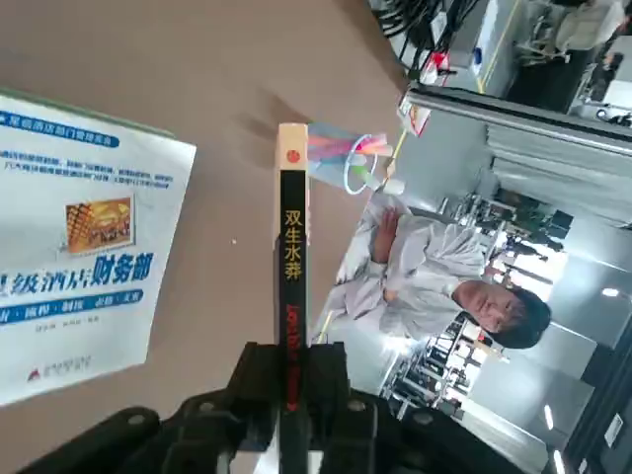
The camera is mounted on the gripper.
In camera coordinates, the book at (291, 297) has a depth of 13.3cm.
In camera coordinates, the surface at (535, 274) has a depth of 593.4cm.
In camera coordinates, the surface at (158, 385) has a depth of 52.0cm.
